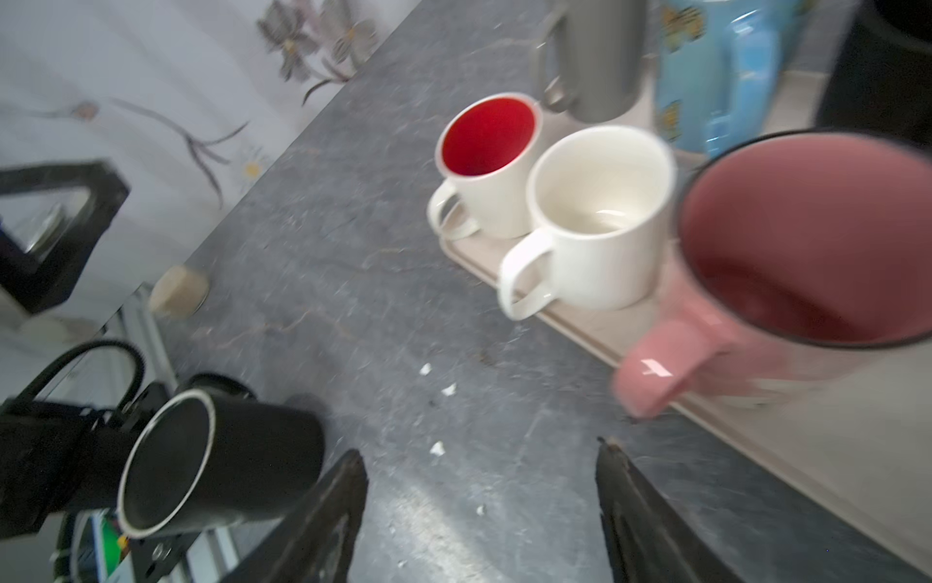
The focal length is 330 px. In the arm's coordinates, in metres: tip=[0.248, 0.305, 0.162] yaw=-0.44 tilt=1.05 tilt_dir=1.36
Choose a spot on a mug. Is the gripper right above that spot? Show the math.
Mug: pixel (603, 179)
Spot straight below the gripper: (560, 480)
Offset right in the picture: about 0.063 m
Offset up in the picture: about 0.171 m
Picture right, in the arm's axes = (cos(yaw), sin(yaw)) = (cos(-0.44), sin(-0.44)) = (0.905, -0.426)
Picture up, in the arm's axes = (-sin(yaw), cos(yaw)) = (0.426, 0.905)
Move = offset right * picture right + offset up * picture up = 0.063 * (0.905, -0.426) + 0.171 * (0.426, 0.905) = (0.130, 0.128) m
Target = tip + move = (0.248, 0.305) + (0.130, 0.128) = (0.378, 0.433) m
Distance to move = sqrt(0.130^2 + 0.128^2) = 0.182 m
Lined up (within 0.02 m)? 0.182 >= 0.02, so no
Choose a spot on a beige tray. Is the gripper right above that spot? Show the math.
Beige tray: pixel (846, 442)
Spot straight below the gripper: (560, 480)
Offset right in the picture: about 0.152 m
Offset up in the picture: about 0.014 m
Picture right, in the arm's axes = (cos(yaw), sin(yaw)) = (cos(-0.44), sin(-0.44)) = (0.905, -0.426)
Picture up, in the arm's axes = (-sin(yaw), cos(yaw)) = (0.426, 0.905)
Move = offset right * picture right + offset up * picture up = 0.152 * (0.905, -0.426) + 0.014 * (0.426, 0.905) = (0.144, -0.052) m
Target = tip + move = (0.248, 0.305) + (0.144, -0.052) = (0.392, 0.253) m
Distance to move = sqrt(0.144^2 + (-0.052)^2) = 0.153 m
Lined up (within 0.02 m)? 0.153 >= 0.02, so no
